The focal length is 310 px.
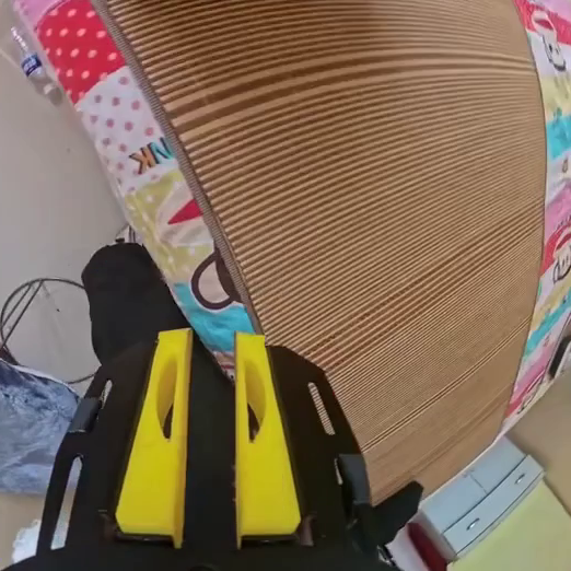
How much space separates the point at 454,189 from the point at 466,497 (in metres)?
2.380

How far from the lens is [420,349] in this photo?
2.147 feet

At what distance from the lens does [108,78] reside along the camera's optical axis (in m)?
0.286

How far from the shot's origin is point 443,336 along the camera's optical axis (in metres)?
0.681

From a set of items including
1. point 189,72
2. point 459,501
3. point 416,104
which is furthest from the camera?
point 459,501

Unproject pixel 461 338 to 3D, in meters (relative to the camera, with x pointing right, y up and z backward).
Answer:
(0.454, -0.116, -0.725)

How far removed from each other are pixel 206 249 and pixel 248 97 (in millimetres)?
208

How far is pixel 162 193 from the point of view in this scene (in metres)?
0.353

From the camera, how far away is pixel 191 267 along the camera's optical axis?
0.398m

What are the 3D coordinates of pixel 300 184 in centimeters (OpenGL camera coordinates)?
(2.3, 13.9, -42.1)

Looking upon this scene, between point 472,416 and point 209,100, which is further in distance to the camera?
point 472,416

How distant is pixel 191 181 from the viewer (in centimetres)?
35.8

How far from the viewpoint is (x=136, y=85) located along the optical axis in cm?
29.9

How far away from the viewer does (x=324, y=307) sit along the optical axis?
0.496 metres

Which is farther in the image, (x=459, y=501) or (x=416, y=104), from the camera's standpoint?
(x=459, y=501)

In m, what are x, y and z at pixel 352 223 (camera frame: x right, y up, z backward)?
(0.104, 0.096, -0.474)

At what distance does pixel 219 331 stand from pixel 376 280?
0.279 metres

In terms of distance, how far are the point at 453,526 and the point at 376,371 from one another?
2122 millimetres

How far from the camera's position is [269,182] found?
0.402 metres

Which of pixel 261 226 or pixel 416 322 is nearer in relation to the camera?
pixel 261 226

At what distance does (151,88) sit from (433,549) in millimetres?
2993

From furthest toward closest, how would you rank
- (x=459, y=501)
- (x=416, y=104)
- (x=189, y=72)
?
(x=459, y=501) → (x=416, y=104) → (x=189, y=72)

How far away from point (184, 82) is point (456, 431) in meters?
1.220
